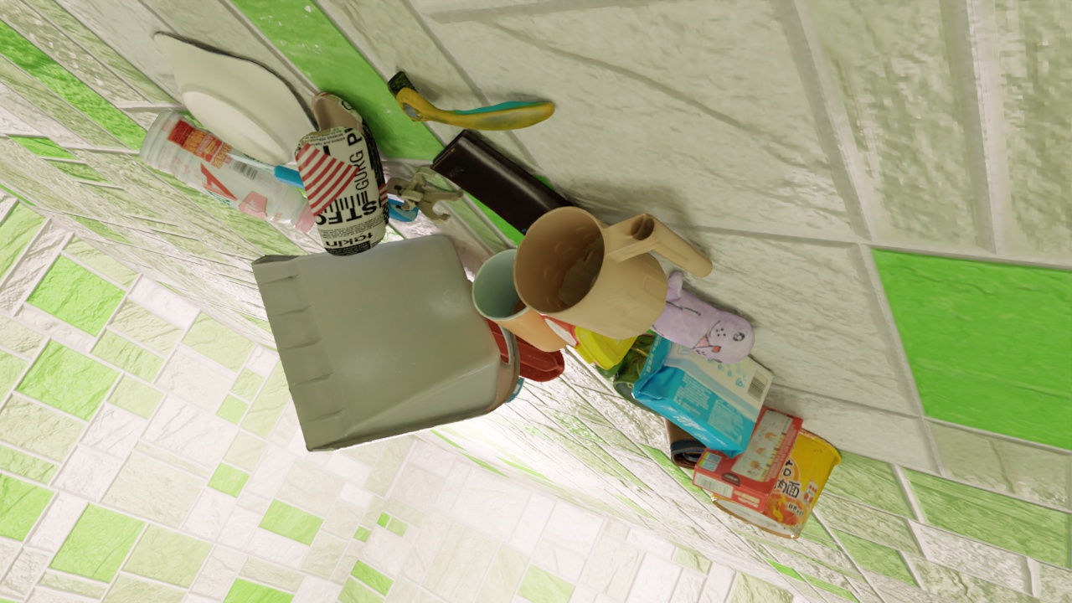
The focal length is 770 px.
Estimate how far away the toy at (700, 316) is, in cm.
68.2
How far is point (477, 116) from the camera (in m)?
0.522
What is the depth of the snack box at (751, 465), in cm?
80.9
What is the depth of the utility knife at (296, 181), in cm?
77.2
